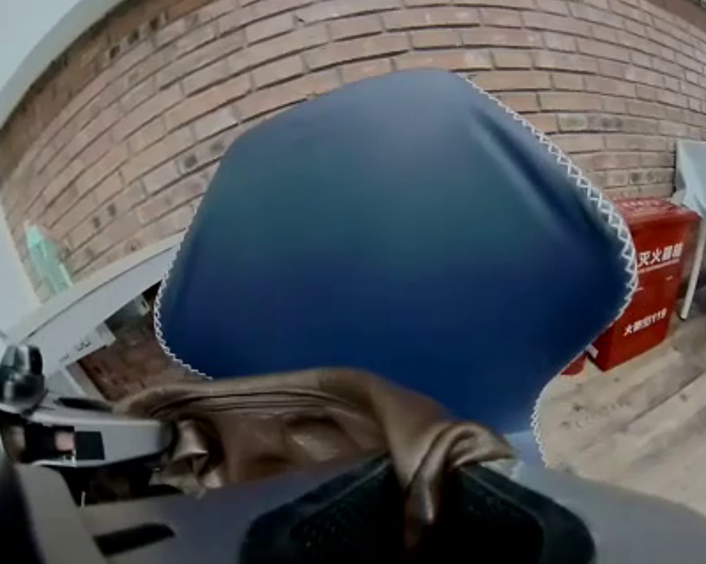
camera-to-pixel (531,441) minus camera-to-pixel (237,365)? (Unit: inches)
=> About -3.7 inches
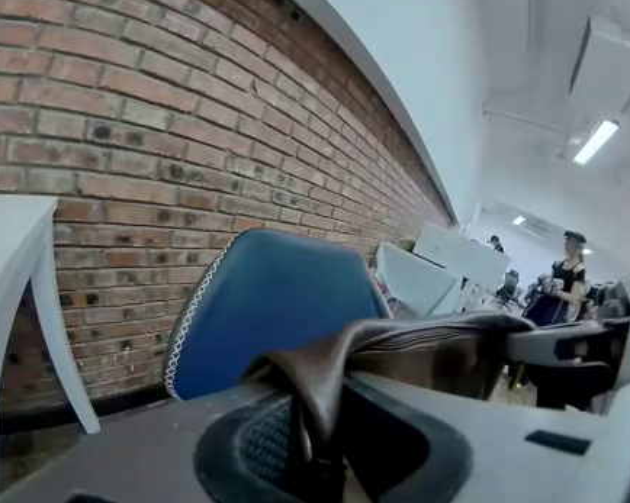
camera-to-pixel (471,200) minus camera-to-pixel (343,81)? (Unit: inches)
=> About 103.6 inches
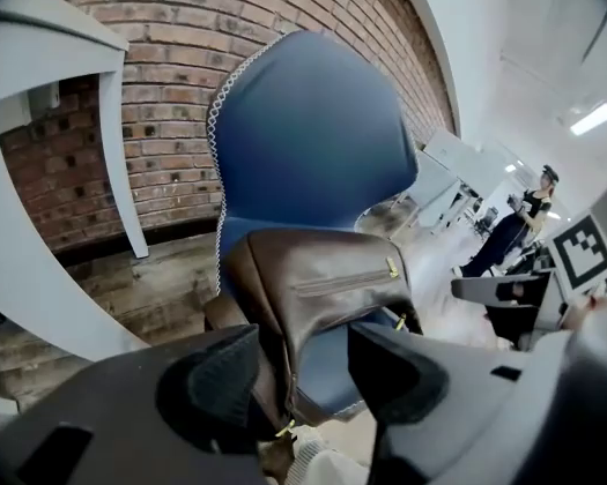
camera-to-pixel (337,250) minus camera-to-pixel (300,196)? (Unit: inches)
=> About -3.4 inches
